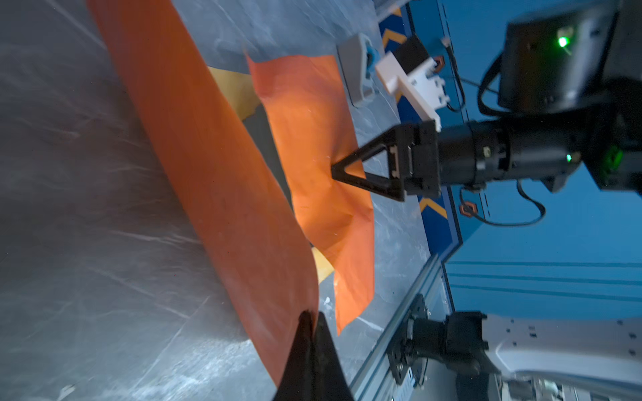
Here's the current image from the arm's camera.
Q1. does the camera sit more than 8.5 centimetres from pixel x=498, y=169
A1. yes

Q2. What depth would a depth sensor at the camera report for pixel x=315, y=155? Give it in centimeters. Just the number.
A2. 22.5

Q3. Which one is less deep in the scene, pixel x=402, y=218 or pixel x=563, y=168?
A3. pixel x=563, y=168

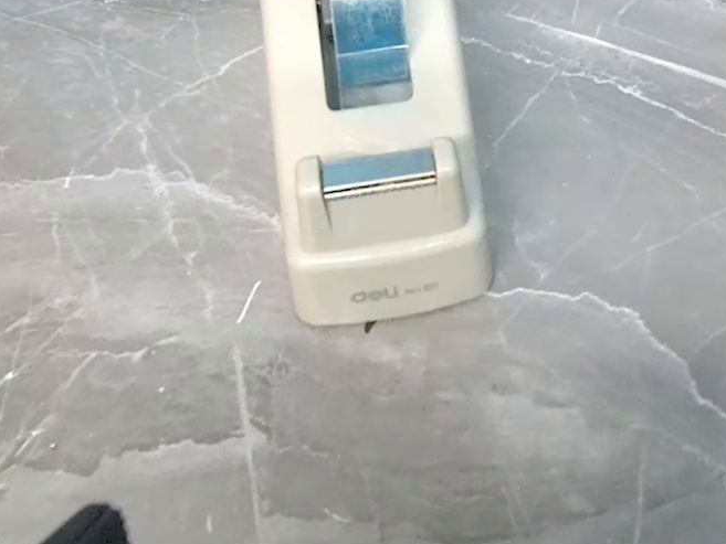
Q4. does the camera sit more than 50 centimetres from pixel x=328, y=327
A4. no

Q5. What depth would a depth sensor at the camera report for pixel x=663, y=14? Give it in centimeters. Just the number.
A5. 24.5

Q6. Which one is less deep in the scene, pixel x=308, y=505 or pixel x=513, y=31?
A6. pixel x=308, y=505

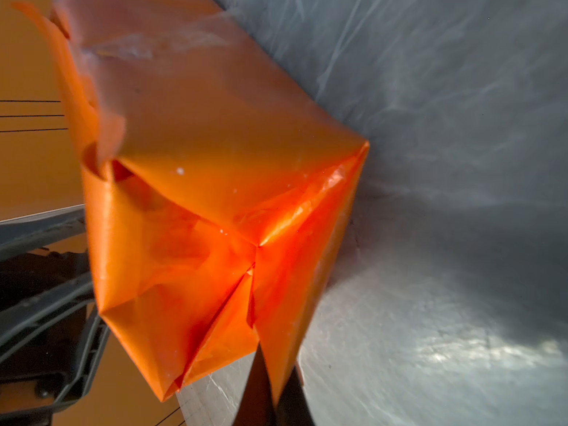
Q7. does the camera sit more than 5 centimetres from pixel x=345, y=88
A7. yes

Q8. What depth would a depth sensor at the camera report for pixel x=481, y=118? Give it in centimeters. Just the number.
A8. 7.2

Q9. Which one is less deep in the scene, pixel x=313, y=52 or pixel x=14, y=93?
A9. pixel x=313, y=52

